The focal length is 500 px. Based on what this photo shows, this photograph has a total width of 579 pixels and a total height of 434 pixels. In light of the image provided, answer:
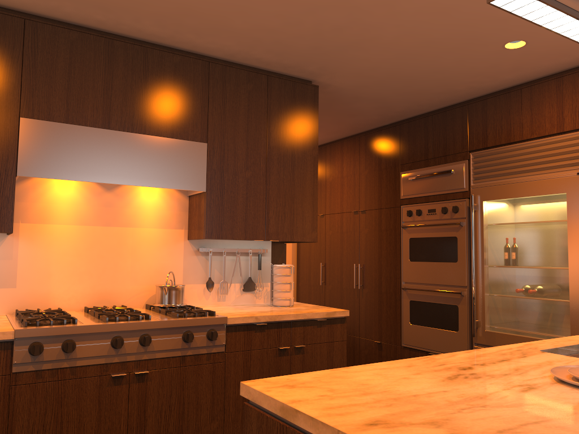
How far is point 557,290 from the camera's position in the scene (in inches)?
136

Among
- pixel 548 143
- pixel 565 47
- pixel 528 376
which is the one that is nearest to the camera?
pixel 528 376

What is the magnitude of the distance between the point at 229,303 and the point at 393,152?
2.28 metres

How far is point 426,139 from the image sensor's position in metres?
4.52

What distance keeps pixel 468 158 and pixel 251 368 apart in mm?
2476

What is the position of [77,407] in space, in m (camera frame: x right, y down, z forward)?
(-1.03, 0.93, 2.44)

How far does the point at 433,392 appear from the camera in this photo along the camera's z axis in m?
1.33

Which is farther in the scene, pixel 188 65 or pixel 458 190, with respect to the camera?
pixel 458 190

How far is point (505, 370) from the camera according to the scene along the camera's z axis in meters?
1.60

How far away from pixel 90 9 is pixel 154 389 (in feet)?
6.78

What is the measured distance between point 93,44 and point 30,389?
1.90 m

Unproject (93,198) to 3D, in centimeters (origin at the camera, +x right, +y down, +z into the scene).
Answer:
(-123, -12, 315)

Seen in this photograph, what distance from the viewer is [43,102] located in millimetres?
2751

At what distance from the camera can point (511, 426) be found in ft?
3.52

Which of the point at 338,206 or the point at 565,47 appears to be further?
the point at 338,206

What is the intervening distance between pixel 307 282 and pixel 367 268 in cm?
109

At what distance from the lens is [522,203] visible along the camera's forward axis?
12.1 feet

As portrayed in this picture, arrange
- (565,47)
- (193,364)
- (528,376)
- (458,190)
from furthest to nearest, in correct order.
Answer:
1. (458,190)
2. (565,47)
3. (193,364)
4. (528,376)

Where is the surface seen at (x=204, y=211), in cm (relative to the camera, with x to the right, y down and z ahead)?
(-55, -4, 324)

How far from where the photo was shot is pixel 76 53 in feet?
9.38

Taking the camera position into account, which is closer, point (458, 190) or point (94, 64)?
point (94, 64)

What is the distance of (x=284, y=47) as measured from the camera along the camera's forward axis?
3179 mm

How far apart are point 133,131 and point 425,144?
2.65 metres
